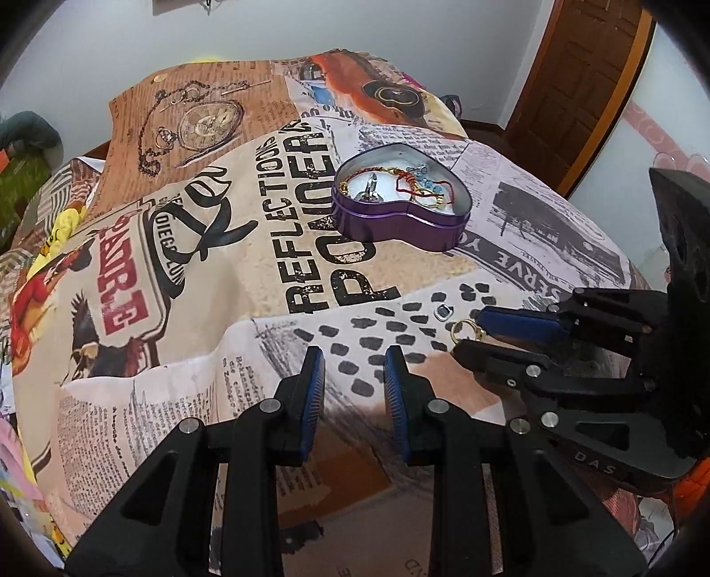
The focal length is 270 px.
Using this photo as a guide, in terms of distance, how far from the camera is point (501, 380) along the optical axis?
109 mm

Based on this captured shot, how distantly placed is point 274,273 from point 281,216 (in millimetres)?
53

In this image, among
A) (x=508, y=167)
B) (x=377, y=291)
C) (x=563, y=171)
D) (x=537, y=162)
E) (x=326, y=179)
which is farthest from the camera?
(x=537, y=162)

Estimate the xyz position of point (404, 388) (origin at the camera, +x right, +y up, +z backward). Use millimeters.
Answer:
(17, -35, -88)

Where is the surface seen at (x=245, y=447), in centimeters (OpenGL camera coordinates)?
(-3.0, -4.4, -6.1)

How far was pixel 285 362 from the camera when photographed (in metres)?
0.123

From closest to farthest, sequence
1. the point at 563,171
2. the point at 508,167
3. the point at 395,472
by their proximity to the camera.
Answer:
1. the point at 395,472
2. the point at 508,167
3. the point at 563,171

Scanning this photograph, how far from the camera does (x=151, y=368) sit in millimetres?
123

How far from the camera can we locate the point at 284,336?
13.1 centimetres

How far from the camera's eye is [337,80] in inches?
20.64

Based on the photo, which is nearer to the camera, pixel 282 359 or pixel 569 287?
pixel 282 359

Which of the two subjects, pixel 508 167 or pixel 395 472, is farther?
pixel 508 167

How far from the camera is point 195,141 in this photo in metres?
0.358

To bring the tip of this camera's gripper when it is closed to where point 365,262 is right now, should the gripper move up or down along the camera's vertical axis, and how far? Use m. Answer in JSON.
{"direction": "up", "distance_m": 0.051}

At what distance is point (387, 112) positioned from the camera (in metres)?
0.506

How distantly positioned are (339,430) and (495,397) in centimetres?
7.9

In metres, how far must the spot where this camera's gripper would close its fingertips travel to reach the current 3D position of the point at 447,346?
0.054

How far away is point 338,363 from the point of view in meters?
0.129

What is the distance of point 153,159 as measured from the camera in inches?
12.86

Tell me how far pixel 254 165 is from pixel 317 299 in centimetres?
14.2

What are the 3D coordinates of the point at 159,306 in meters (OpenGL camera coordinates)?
(-0.140, -0.014, -0.157)

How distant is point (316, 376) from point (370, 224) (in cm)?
10.9

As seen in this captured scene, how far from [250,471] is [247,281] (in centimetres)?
10.8

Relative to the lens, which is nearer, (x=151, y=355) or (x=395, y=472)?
(x=395, y=472)

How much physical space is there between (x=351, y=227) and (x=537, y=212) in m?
0.194

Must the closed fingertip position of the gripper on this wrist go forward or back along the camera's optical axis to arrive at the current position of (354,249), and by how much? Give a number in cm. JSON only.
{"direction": "forward", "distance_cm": 5.2}

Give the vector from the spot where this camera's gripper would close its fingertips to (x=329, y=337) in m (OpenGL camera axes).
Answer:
(-0.013, 0.009, -0.007)
